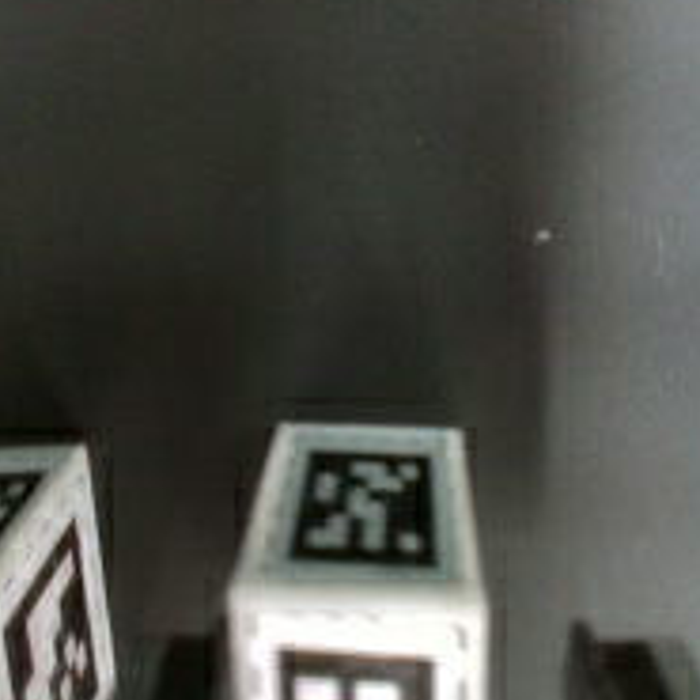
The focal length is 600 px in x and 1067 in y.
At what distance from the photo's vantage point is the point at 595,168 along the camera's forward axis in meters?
0.090

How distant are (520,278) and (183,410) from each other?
5.7 cm

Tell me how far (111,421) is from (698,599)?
0.335ft

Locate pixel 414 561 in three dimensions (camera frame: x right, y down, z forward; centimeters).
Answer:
(0.8, 1.4, 6.9)

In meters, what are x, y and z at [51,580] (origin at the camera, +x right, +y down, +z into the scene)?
(-0.047, 0.020, 0.095)

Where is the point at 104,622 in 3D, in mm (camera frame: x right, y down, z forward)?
(-45, 28, 110)

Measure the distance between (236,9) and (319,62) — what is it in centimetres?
1.3

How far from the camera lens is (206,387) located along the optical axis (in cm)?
10.2

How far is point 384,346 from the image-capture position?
3.85 inches

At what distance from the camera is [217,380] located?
0.101 meters

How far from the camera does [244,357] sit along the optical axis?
100 millimetres

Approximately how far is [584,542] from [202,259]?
6.9 cm

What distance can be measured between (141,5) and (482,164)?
5.3 cm

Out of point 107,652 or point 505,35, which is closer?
point 505,35

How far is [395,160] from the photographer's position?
93mm

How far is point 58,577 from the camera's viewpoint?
0.097m

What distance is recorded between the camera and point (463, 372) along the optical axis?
9.8 centimetres

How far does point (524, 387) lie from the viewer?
0.097m

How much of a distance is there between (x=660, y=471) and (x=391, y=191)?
5.1 cm
